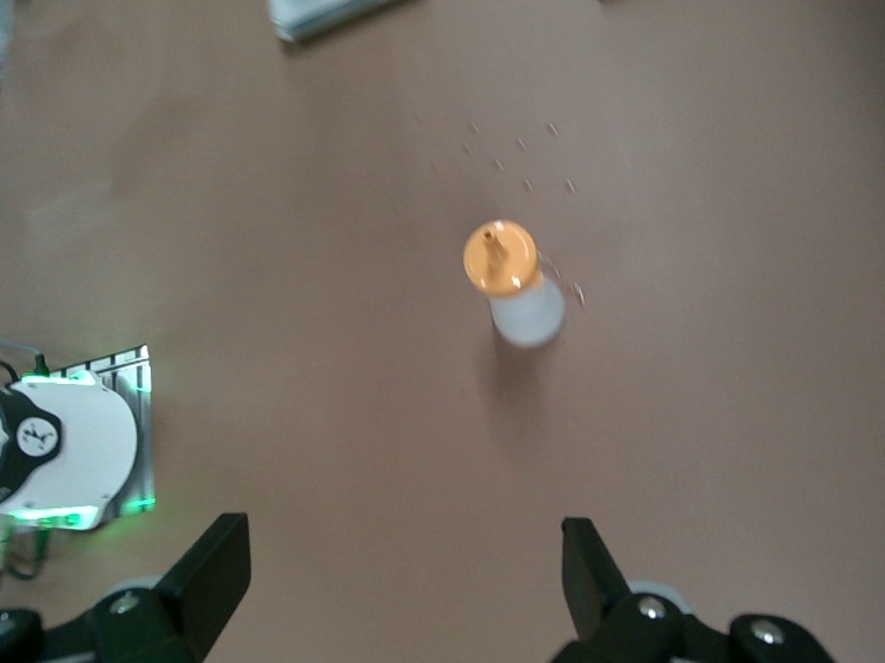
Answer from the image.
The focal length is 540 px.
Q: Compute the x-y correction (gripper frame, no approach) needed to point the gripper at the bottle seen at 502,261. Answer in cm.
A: Go 5.2cm right and 8.5cm up.
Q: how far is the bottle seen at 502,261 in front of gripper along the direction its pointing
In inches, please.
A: Something like 8.6in.
